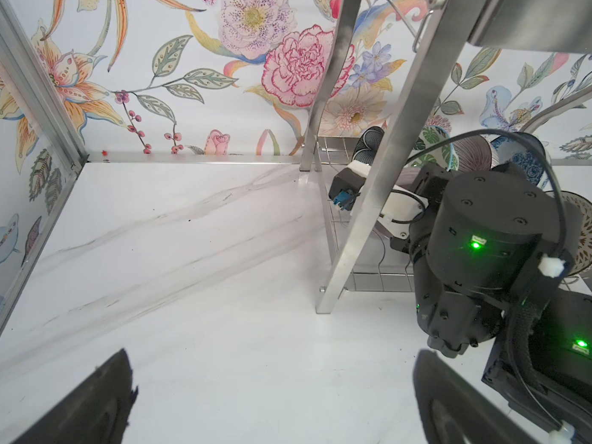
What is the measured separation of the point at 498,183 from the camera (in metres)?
0.198

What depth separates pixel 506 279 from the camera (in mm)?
194

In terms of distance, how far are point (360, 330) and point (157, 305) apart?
0.910 feet

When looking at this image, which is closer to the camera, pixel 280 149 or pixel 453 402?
pixel 453 402

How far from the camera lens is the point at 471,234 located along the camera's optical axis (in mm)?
184

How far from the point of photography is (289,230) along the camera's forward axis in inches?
18.92

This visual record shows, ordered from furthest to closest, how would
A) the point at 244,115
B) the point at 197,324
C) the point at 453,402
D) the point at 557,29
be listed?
1. the point at 244,115
2. the point at 197,324
3. the point at 557,29
4. the point at 453,402

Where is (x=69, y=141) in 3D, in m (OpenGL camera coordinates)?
(-0.422, 0.140, -0.494)

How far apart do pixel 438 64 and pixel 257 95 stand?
41.0 centimetres

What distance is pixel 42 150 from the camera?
1.526 feet

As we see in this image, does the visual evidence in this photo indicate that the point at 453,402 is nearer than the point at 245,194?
Yes

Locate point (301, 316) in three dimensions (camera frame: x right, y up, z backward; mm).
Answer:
(5, -119, -402)

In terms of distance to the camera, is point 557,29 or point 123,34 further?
point 123,34

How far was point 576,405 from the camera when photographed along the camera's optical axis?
187mm

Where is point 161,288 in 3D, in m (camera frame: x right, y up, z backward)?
(-0.190, -0.087, -0.396)

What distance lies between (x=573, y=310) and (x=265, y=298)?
30.7cm

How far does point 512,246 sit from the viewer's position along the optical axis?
176 mm

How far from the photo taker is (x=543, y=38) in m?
0.144

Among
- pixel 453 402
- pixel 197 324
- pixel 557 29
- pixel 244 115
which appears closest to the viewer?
pixel 453 402

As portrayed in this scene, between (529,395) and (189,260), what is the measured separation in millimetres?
385

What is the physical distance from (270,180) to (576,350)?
436mm

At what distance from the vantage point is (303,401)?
346mm

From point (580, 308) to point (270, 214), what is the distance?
0.374 m
